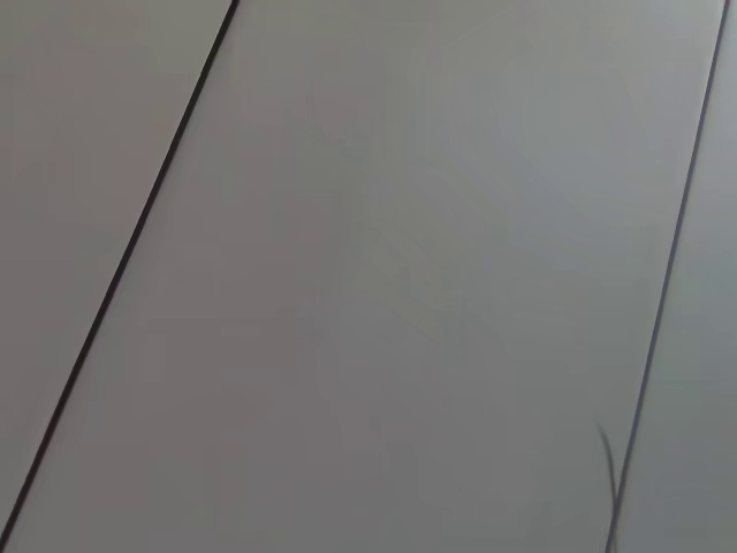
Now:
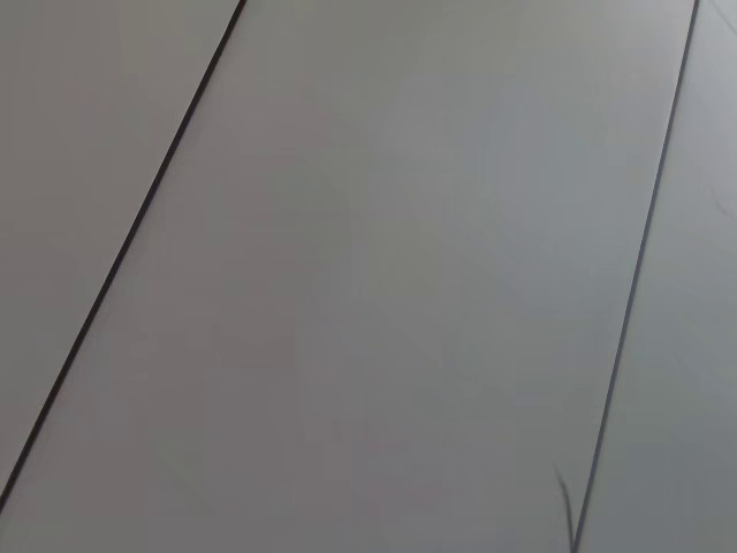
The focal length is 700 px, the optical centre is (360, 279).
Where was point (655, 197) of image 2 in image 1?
[700, 138]
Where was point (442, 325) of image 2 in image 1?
[477, 277]
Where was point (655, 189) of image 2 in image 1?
[700, 130]
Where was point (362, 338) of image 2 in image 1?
[394, 292]
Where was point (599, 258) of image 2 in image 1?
[641, 204]
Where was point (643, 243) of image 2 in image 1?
[687, 187]
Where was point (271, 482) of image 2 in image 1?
[306, 439]
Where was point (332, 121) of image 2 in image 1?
[358, 66]
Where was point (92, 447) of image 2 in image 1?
[125, 406]
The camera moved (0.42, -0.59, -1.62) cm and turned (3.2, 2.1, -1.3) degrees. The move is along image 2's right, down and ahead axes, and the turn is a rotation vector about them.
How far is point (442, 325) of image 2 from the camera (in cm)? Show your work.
Same point in image 1: (477, 277)
Lens distortion: small
Without the rotation = (477, 277) rotated by (-3.2, -2.1, 1.3) degrees = (450, 318)
Parallax in x = 450 - 442 = 8 px, too small to triangulate
Estimated depth ~ 53.6 cm
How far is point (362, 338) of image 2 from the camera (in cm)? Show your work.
Same point in image 1: (394, 292)
Lens distortion: small
Without the rotation = (394, 292) rotated by (-3.2, -2.1, 1.3) degrees = (368, 332)
Parallax in x = 368 - 362 = 6 px, too small to triangulate
Estimated depth ~ 50.9 cm
